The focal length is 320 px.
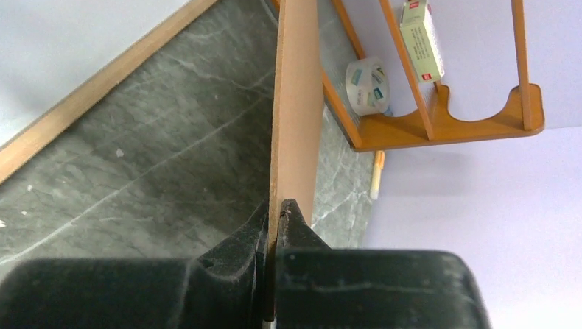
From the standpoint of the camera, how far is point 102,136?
0.27 metres

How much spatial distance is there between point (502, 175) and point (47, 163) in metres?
0.74

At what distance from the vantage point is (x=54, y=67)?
244mm

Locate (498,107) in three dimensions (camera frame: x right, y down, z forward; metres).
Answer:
(0.436, -0.121, 0.664)

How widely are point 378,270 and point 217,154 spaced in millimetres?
348

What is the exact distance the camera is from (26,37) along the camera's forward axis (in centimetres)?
23.1

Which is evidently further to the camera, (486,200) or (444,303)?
(486,200)

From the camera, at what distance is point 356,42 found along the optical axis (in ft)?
2.10

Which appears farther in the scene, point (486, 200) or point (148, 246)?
point (486, 200)

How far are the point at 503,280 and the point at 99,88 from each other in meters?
0.63

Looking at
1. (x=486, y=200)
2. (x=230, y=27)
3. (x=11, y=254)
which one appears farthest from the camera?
(x=486, y=200)

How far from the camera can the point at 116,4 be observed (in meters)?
0.28

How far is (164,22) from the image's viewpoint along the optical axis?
31.8cm

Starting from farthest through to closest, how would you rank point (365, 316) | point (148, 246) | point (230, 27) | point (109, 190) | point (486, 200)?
point (486, 200) → point (230, 27) → point (148, 246) → point (109, 190) → point (365, 316)

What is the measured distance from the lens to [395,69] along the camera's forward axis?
66.8cm

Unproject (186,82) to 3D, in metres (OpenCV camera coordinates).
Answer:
(-0.112, -0.087, 0.340)

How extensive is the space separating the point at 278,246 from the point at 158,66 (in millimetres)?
285

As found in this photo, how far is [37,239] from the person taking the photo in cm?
22.9

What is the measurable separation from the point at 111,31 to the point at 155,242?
0.19 m

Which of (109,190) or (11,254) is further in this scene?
(109,190)

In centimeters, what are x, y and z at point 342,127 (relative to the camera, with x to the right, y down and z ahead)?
(9.9, -7.0, 60.9)

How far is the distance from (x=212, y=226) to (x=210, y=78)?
168 millimetres

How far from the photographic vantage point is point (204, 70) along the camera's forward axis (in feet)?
1.18
